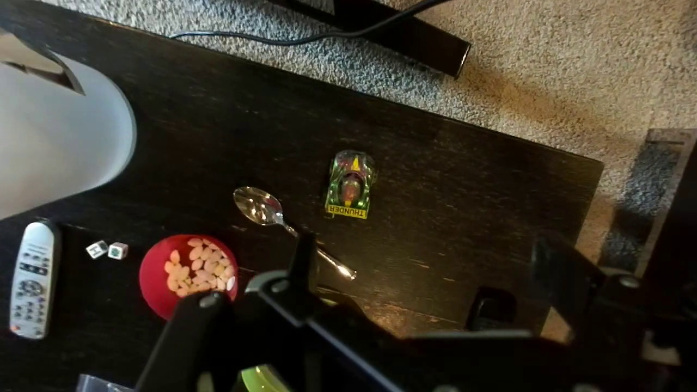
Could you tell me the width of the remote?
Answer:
5.2 cm
